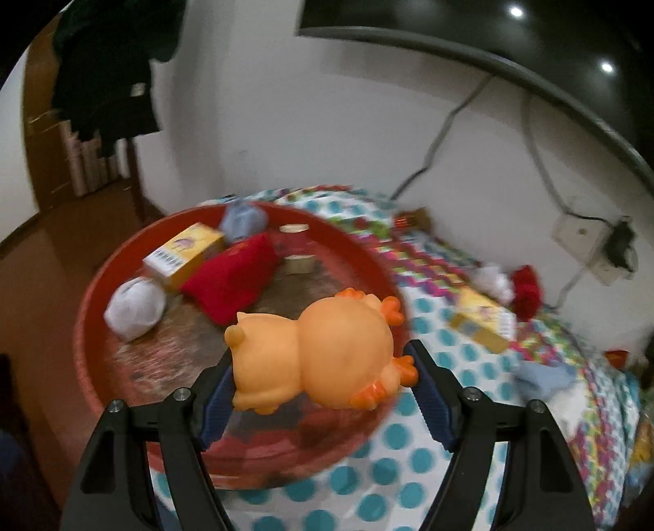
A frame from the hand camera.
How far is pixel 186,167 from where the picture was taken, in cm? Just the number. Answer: 83.6
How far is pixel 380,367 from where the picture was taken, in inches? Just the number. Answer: 3.7
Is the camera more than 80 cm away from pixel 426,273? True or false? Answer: false
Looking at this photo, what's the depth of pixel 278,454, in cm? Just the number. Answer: 14.8
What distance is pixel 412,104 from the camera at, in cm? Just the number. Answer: 33.0
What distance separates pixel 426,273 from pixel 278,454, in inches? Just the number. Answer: 11.5
